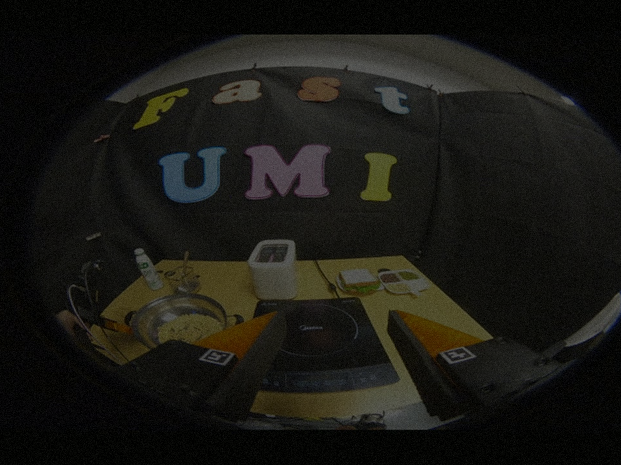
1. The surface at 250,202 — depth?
~83.1 cm
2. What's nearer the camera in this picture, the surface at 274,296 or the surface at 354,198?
the surface at 274,296
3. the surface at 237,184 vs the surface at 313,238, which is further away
the surface at 313,238
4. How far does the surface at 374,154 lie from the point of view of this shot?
~79.8 cm
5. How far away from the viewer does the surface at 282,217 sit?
~87.2 cm
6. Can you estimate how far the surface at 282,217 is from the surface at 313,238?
~18.3 cm
